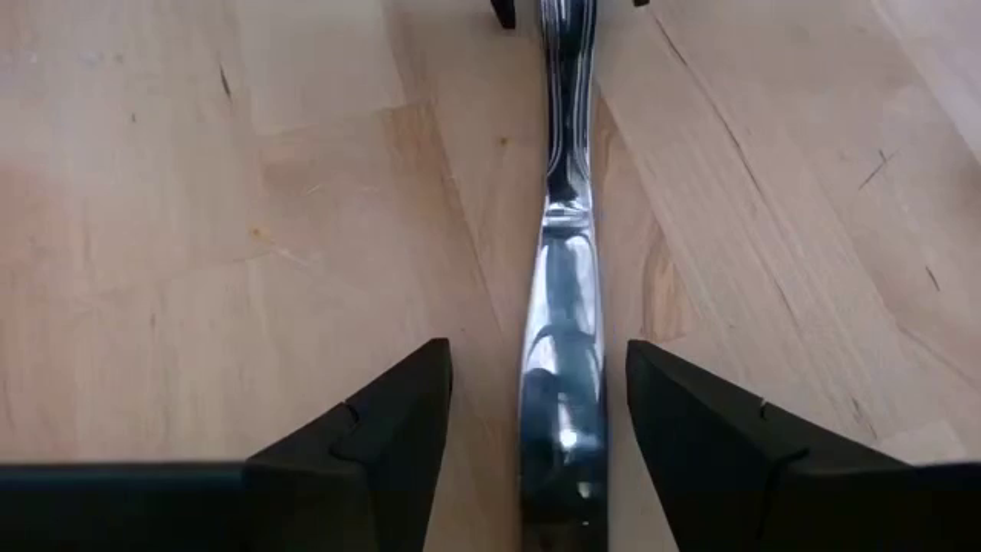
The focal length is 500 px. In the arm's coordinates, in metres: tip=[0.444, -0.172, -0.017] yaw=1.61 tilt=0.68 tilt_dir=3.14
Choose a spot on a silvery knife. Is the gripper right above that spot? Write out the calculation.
Silvery knife: pixel (560, 292)
Where the gripper would land: (540, 367)
Gap right in the picture ≈ 0.002 m
Gap up in the picture ≈ 0.012 m
Picture right, in the arm's axes = (cos(yaw), sin(yaw)) = (cos(1.61), sin(1.61)) = (-0.039, 0.999)
Picture up, in the arm's axes = (-sin(yaw), cos(yaw)) = (-0.999, -0.039)
Move = gap right * picture right + gap up * picture up = 0.002 * (-0.039, 0.999) + 0.012 * (-0.999, -0.039) = (-0.012, 0.002) m
Goal = tip + move = (0.444, -0.172) + (-0.012, 0.002) = (0.432, -0.170) m
Distance to move = sqrt((-0.012)^2 + 0.002^2) = 0.012 m
Lined up (within 0.02 m)? 0.012 < 0.02, so yes
